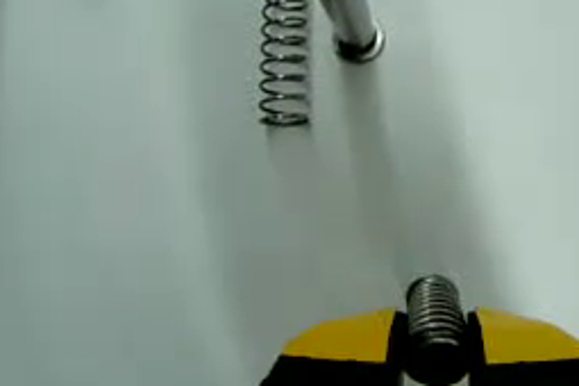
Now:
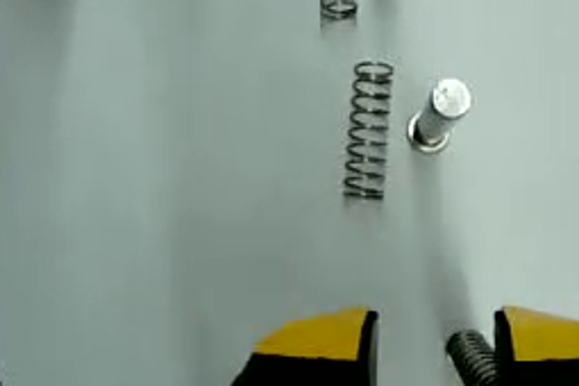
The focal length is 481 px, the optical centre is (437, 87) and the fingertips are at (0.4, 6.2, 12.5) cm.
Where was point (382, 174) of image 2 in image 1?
[305, 94]
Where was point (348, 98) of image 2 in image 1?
[259, 11]
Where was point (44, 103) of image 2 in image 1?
out of view
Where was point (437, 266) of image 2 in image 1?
[384, 202]
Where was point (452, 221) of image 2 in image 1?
[400, 147]
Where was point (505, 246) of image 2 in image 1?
[473, 187]
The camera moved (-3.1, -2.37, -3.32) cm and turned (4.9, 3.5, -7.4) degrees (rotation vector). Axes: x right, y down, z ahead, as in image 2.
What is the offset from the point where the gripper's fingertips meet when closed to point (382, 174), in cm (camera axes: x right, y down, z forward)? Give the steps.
Match in image 1: (305, 94)
Lens distortion: small
Corrected for the turn = (305, 94) rotated by (-4.9, -3.5, 7.4) degrees = (270, 116)
Disparity in x = 270 - 382 = -112 px
Pixels from centre = 270 - 437 = -167 px
Depth = (focal length * move right - pixels from centre * move ahead) / disparity = (481 * (-3.1) - (-167) * (-3.32)) / (-112) = (-1491.1 - 554.44) / (-112) = -2045.54 / (-112) = 18.3 cm
Right of the camera = (x - centre x) * depth / focal length = (382 - 437) * 18.3 / 481 = -2.1 cm
Down from the camera = (y - centre y) * depth / focal length = (174 - 87) * 18.3 / 481 = 3.3 cm
From the fingertips = (right, down, depth) - fingertips = (-2.1, 3.3, 18.3) - (0.4, 6.2, 12.5) = (-2.5, -2.9, 5.8) cm
Between the fingers? no
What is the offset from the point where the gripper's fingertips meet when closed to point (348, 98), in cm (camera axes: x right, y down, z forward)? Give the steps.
Match in image 1: (259, 11)
Lens distortion: small
Corrected for the turn = (259, 11) rotated by (-4.9, -3.5, 7.4) degrees = (236, 27)
Disparity in x = 236 - 348 = -112 px
Pixels from centre = 236 - 437 = -201 px
Depth = (focal length * move right - pixels from centre * move ahead) / disparity = (481 * (-3.1) - (-201) * (-3.32)) / (-112) = (-1491.1 - 667.32) / (-112) = -2158.42 / (-112) = 19.3 cm
Right of the camera = (x - centre x) * depth / focal length = (348 - 437) * 19.3 / 481 = -3.6 cm
Down from the camera = (y - centre y) * depth / focal length = (98 - 87) * 19.3 / 481 = 0.4 cm
From the fingertips = (right, down, depth) - fingertips = (-3.6, 0.4, 19.3) - (0.4, 6.2, 12.5) = (-4.0, -5.8, 6.8) cm
Between the fingers? no
